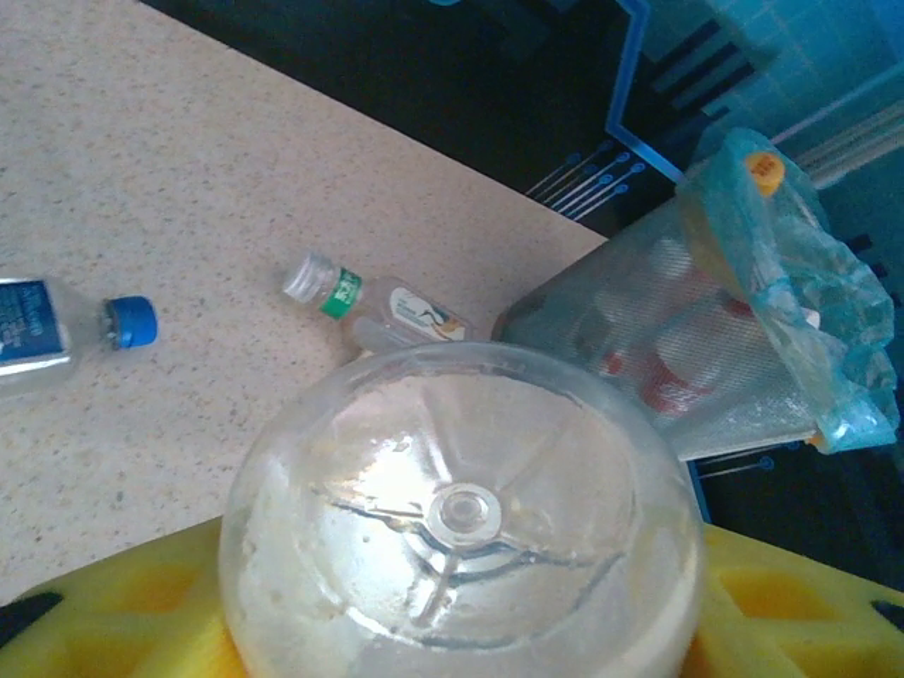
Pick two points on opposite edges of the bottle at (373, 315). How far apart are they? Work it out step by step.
Actual size ~ 6.2 cm
Edges: (356, 343), (397, 279)
Size in pixels = sqrt((397 - 356)**2 + (343 - 279)**2) = 76 px
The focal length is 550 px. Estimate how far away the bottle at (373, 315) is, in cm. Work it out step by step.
Depth = focal length * actual size / size in pixels = 550 * 6.2 / 76 = 44.9 cm
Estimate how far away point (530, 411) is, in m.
0.07
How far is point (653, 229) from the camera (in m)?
0.46
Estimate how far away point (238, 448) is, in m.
0.37
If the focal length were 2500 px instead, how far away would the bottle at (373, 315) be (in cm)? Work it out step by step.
Depth = focal length * actual size / size in pixels = 2500 * 6.2 / 76 = 203.9 cm
